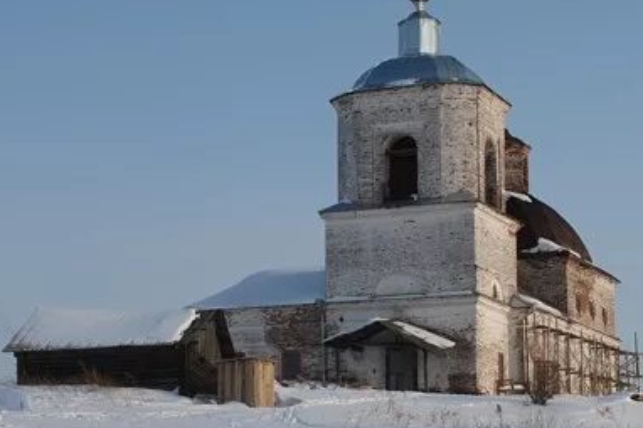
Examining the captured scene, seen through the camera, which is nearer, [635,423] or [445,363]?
[635,423]

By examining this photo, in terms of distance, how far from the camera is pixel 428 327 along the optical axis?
35394 mm

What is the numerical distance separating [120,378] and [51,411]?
25.9 ft

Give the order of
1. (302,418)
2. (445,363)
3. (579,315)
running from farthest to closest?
(579,315) → (445,363) → (302,418)

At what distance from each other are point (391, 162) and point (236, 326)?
265 inches

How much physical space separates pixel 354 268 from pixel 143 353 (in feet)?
25.7

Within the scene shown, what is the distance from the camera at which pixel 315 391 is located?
2893 cm

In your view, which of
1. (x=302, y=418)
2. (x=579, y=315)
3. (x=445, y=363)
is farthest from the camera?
(x=579, y=315)

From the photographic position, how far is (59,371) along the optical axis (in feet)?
105

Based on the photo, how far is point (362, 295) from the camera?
36340 millimetres

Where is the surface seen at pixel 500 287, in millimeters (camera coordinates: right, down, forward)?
(5300, 2167, 37380)

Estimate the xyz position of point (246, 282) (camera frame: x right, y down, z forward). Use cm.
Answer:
(-237, 215, 3987)

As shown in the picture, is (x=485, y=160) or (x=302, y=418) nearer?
(x=302, y=418)

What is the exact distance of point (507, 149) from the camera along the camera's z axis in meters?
45.7

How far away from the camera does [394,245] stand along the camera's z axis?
36244 mm

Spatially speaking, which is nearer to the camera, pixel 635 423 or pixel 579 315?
pixel 635 423

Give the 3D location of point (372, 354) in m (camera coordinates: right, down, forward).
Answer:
(1.46, 3.99, 35.74)

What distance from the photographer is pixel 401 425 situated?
2172cm

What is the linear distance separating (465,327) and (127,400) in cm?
1204

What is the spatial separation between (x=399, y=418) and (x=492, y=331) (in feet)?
43.9

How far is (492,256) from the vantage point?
121ft

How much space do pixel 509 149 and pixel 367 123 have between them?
10.3 m

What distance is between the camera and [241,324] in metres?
37.7
